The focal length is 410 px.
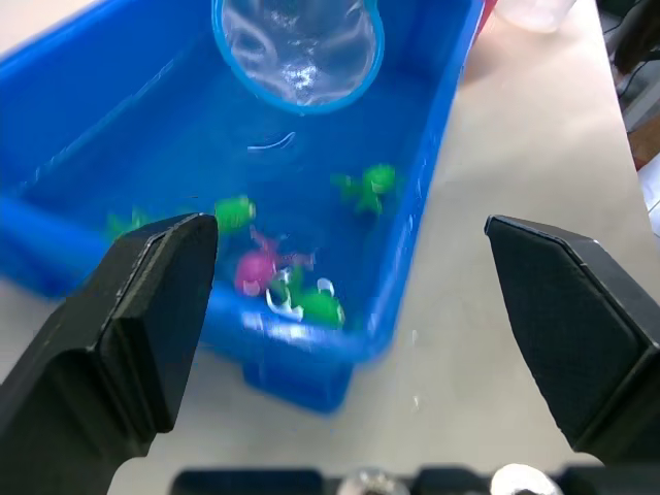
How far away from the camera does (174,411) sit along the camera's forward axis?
0.07 m

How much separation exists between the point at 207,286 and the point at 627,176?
392 millimetres

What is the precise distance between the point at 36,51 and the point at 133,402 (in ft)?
0.61

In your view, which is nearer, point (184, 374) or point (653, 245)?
point (184, 374)

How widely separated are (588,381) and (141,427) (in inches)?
2.89

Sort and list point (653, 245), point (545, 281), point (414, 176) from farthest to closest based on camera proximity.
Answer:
1. point (653, 245)
2. point (414, 176)
3. point (545, 281)

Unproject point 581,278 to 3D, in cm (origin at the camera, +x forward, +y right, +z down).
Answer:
(6.7, 4.2, 0.6)

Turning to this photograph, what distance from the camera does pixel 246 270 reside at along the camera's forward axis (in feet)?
0.63

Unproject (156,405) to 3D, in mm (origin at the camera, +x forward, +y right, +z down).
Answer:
(66, -28, 26)

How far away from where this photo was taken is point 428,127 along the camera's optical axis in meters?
0.18

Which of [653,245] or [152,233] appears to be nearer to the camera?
[152,233]

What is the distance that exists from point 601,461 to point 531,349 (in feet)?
0.07

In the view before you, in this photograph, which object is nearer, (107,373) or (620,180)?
(107,373)

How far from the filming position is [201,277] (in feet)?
0.28

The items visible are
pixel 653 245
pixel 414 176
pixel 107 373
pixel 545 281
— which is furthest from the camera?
pixel 653 245

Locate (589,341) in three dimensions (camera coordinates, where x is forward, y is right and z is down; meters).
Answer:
(0.065, 0.043, 0.016)

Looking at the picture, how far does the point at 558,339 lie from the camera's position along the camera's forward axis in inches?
2.88

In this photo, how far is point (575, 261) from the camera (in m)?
0.07

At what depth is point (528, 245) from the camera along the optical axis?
81 millimetres

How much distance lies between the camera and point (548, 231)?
0.08 m

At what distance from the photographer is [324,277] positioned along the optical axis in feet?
0.67
